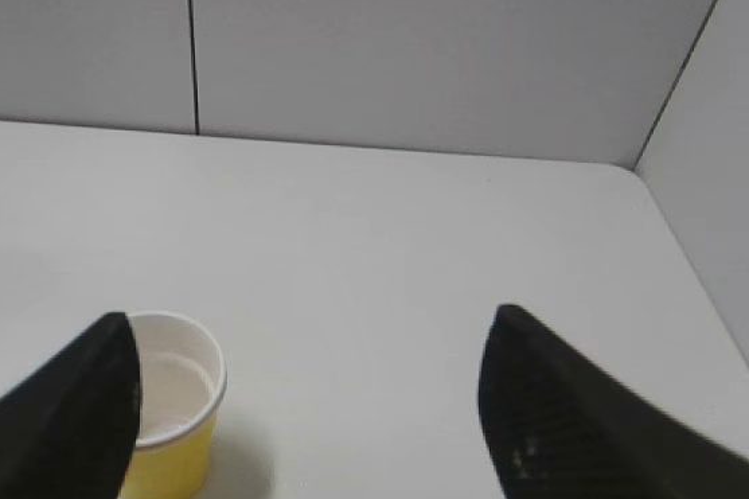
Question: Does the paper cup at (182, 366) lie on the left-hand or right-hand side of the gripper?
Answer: Left.

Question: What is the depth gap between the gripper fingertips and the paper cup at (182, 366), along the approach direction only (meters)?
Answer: 0.164 m.

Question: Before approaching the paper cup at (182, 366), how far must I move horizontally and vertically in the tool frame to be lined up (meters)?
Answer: Left 0.061 m, then down 0.119 m.

